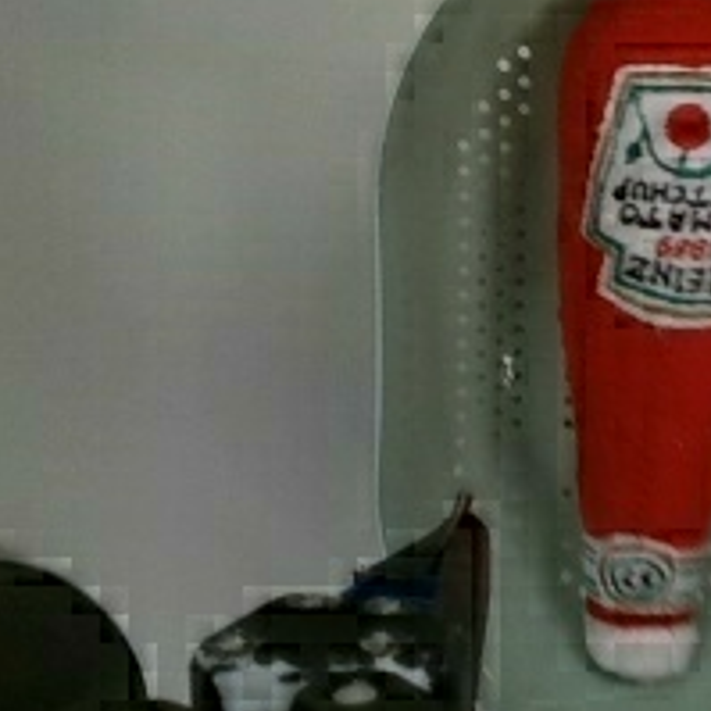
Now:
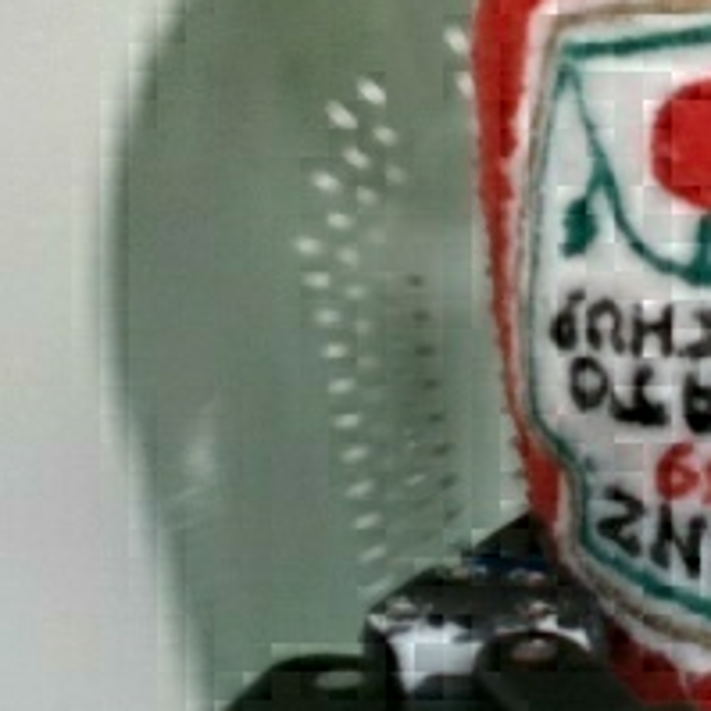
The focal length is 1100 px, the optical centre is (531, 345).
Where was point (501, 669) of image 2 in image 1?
on the gripper
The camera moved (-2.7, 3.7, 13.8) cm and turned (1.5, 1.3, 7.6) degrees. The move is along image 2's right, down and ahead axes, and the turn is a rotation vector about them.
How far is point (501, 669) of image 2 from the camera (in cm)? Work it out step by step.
In image 1: it moves with the camera, so can't triangulate
Depth by eye ≈ 10.7 cm
